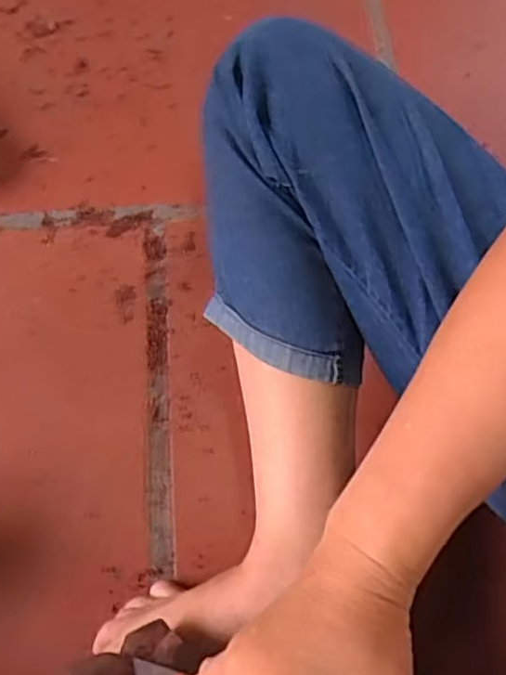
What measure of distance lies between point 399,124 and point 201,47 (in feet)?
1.118

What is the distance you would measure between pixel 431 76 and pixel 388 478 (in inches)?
19.06

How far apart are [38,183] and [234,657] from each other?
18.44 inches

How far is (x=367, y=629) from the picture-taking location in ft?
0.985

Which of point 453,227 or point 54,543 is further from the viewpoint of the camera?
point 54,543

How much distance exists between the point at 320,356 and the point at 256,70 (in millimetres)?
186

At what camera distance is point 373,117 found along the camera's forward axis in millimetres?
399

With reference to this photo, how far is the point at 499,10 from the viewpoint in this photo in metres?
0.688

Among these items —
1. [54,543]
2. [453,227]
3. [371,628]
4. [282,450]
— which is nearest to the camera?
[371,628]

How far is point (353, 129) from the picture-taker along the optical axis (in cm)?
39.6

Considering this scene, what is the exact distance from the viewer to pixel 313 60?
404 mm

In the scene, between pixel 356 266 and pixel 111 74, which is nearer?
pixel 356 266

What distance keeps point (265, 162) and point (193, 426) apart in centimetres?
24.7

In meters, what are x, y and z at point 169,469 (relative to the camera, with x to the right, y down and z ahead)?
(-0.069, 0.107, 0.553)

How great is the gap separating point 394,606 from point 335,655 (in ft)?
0.113

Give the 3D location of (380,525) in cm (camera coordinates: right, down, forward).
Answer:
(5.7, 8.4, 31.9)

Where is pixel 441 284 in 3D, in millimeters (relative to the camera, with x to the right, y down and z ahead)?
(111, -32, 400)

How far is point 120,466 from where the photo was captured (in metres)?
0.553

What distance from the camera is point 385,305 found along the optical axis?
413mm

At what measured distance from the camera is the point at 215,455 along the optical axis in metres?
0.557

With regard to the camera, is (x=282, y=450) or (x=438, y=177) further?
(x=282, y=450)

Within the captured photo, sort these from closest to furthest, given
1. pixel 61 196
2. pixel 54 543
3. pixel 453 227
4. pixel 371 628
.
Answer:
1. pixel 371 628
2. pixel 453 227
3. pixel 54 543
4. pixel 61 196

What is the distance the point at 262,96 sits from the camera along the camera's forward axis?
402mm
